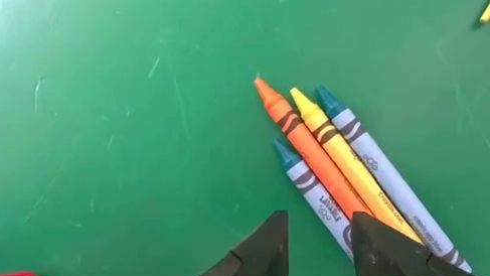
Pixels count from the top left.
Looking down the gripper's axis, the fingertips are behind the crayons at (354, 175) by 0.018 m.
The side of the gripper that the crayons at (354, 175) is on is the right.
